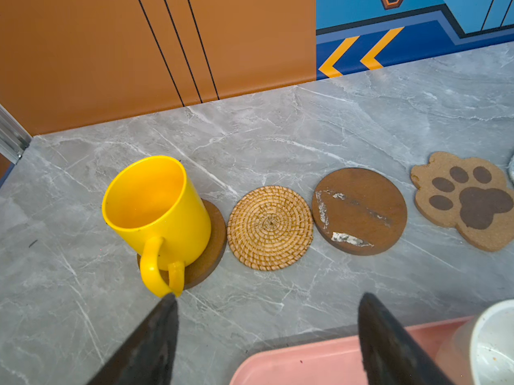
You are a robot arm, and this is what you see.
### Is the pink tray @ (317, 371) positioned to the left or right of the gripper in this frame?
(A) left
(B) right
B

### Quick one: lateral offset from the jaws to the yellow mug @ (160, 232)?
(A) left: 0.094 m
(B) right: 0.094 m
A

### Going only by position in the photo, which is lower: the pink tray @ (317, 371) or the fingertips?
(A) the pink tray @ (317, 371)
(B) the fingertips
A

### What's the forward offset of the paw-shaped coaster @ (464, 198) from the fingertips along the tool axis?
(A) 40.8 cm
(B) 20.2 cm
B

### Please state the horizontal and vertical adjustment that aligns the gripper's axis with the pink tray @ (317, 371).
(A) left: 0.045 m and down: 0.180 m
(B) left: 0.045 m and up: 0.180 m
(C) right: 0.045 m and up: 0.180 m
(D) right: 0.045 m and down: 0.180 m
D

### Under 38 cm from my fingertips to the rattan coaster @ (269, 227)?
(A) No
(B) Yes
B

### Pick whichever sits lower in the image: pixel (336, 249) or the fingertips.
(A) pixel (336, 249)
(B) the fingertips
B

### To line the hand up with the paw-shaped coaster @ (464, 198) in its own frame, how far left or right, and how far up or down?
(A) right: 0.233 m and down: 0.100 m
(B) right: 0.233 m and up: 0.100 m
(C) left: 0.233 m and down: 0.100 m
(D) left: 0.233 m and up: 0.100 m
A

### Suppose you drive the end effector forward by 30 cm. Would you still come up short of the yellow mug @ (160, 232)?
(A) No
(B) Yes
A

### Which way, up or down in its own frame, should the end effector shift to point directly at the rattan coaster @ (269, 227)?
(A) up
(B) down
B

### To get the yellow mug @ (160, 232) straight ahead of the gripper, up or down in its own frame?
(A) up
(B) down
B

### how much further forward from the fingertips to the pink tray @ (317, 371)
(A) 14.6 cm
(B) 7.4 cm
B

